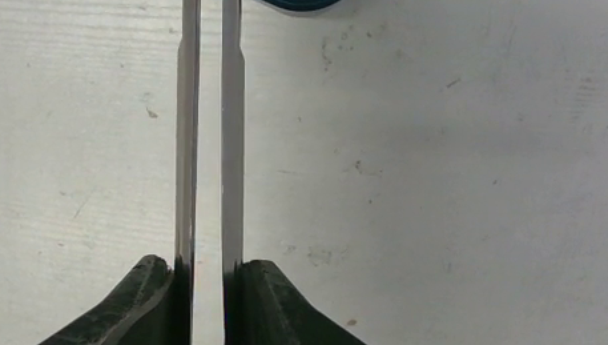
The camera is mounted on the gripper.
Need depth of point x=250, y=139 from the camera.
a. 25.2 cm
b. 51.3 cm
a
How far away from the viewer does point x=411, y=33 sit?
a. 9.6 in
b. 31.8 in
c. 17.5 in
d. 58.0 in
a
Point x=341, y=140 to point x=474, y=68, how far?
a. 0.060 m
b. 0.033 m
a
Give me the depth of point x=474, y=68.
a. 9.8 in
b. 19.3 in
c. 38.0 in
a
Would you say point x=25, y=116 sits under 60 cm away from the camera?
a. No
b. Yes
b
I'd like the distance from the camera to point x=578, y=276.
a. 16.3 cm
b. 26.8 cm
b
